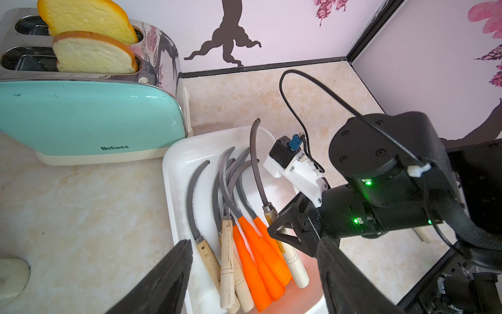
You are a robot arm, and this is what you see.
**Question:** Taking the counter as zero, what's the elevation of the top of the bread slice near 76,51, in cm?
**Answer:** 21.6 centimetres.

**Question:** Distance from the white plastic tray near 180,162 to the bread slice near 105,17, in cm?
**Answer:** 24.6 centimetres.

